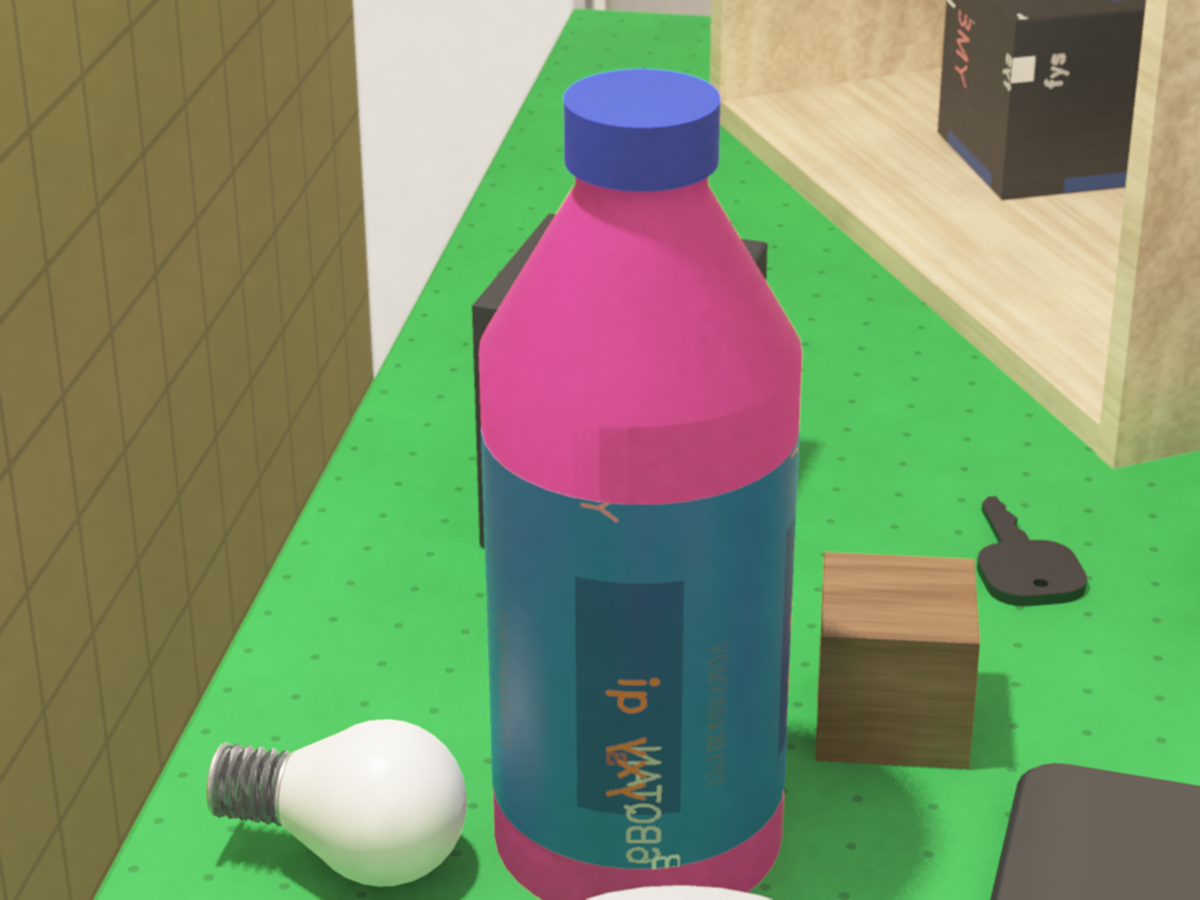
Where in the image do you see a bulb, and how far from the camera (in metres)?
[352,798], 0.522 metres

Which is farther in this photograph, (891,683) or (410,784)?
(891,683)

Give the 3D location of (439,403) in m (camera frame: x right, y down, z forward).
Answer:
(-0.048, -0.014, 0.733)

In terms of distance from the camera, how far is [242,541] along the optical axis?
96.5 centimetres

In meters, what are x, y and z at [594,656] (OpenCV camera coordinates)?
(-0.001, 0.042, 0.498)

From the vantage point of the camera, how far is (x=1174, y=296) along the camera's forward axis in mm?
677

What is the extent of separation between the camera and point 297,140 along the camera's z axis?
0.994 meters

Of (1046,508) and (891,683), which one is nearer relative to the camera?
(891,683)

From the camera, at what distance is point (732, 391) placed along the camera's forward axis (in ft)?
1.556

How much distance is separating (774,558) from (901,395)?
9.62 inches

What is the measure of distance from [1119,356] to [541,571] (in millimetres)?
250

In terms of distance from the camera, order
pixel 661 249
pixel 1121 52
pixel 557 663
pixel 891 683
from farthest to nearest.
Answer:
1. pixel 1121 52
2. pixel 891 683
3. pixel 557 663
4. pixel 661 249

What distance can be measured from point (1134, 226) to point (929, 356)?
108 mm

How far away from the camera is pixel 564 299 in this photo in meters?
0.475

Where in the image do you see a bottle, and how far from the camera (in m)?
(639,517), 0.480 m

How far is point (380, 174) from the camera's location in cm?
306.8

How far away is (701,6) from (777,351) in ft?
5.276

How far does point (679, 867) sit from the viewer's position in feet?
1.720

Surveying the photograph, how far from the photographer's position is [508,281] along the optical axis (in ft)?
2.089
